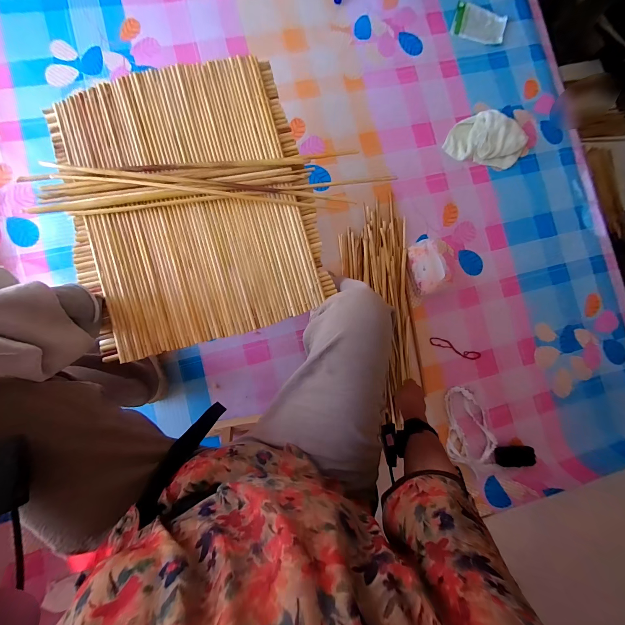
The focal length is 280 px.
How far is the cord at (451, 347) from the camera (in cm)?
83.6
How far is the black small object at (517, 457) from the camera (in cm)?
77.3
